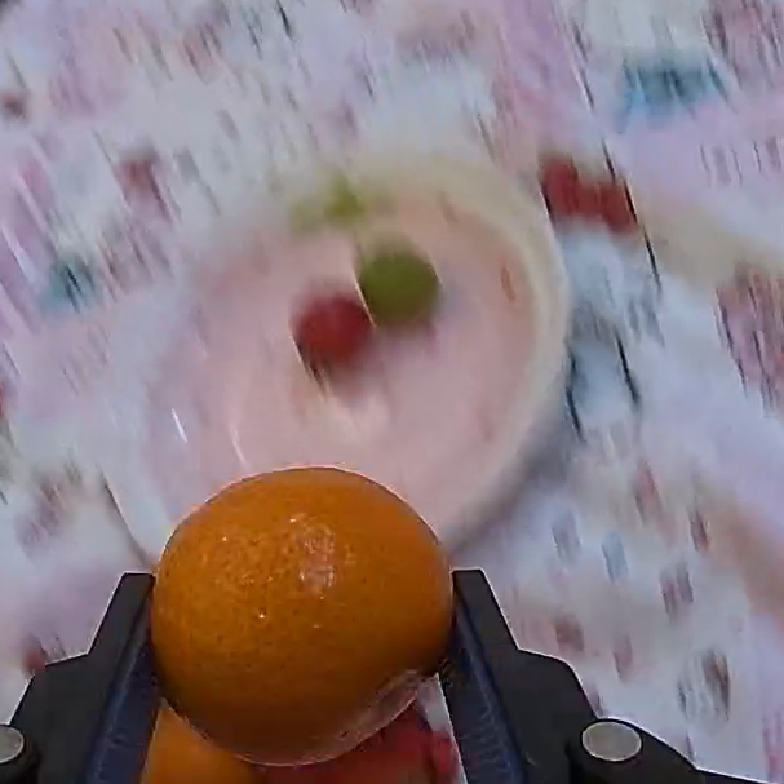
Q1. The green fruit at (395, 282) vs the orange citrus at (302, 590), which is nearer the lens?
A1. orange citrus

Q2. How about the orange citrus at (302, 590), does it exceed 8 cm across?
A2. No

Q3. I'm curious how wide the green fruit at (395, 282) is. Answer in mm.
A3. 30

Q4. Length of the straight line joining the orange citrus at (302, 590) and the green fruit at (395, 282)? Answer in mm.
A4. 221

